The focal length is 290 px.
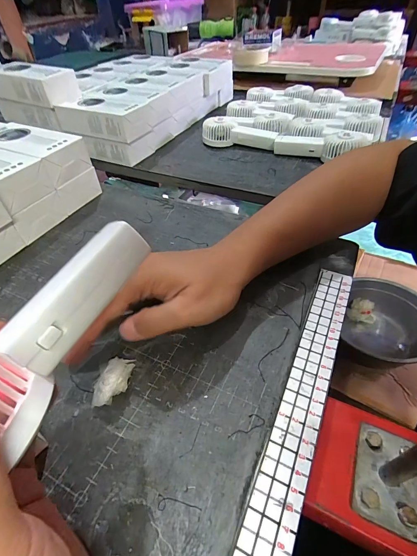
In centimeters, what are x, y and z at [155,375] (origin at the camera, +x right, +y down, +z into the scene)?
(-4.3, 7.9, 23.8)

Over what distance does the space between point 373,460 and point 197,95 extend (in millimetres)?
671

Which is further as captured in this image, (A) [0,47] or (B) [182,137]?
(A) [0,47]

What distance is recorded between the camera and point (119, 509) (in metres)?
0.178

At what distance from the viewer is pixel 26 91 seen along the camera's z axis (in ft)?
1.593

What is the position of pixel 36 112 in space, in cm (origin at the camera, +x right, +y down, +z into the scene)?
(-29.8, -28.7, 51.1)

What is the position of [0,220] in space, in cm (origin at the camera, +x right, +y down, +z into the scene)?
(-22.6, -6.3, 32.0)

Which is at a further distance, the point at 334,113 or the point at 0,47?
the point at 0,47

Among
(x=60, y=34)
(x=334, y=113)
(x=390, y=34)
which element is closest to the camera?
(x=334, y=113)

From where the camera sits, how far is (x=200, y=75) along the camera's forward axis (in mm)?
609

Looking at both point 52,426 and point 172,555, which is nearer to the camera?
point 172,555

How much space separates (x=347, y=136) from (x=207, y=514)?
499 millimetres

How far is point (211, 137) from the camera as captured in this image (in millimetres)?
526

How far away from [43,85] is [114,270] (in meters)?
0.488

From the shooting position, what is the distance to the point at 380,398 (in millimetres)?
597

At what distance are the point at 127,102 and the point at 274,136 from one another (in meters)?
0.249

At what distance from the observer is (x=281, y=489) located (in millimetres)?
181

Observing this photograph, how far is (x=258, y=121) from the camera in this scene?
0.533 meters

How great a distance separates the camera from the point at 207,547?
6.48 inches

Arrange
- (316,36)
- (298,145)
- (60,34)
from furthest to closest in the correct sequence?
(60,34) > (316,36) > (298,145)

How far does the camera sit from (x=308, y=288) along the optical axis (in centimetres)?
29.2

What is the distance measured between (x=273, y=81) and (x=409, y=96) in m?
0.365

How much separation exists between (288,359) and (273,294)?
0.235 ft
